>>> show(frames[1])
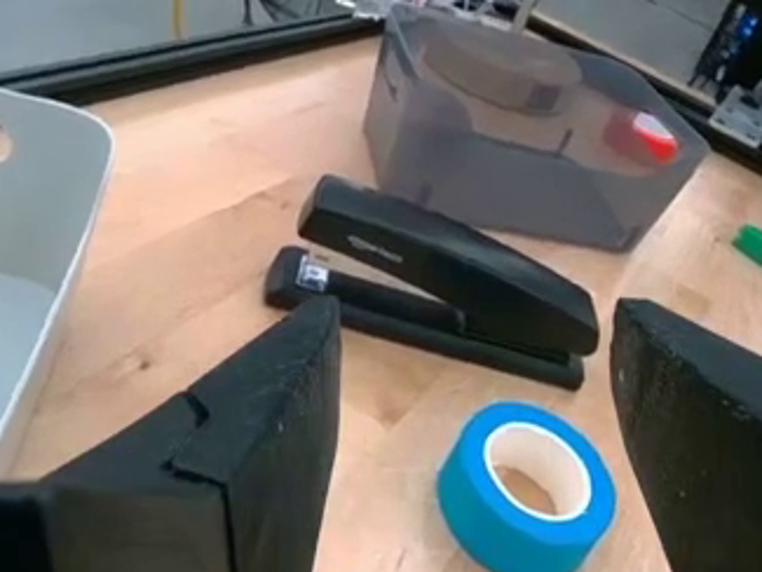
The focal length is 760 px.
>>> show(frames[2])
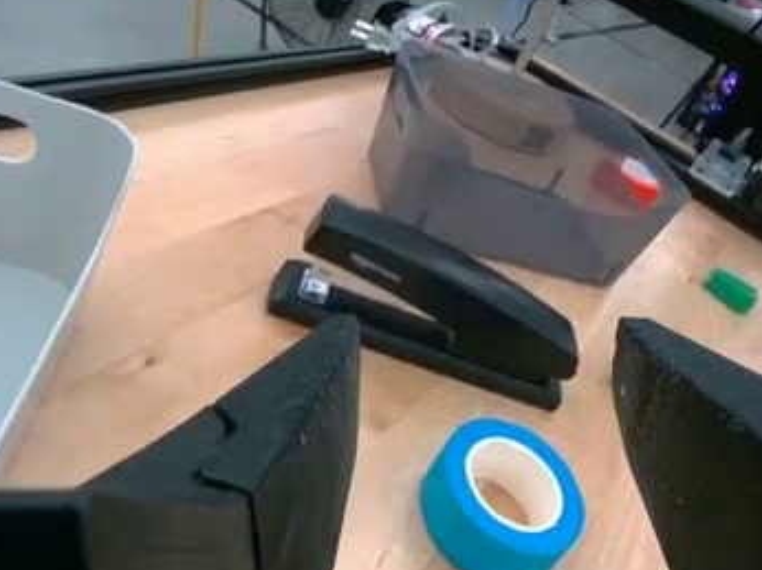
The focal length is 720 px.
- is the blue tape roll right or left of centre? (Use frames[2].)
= right
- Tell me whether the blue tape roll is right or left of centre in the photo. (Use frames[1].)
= right
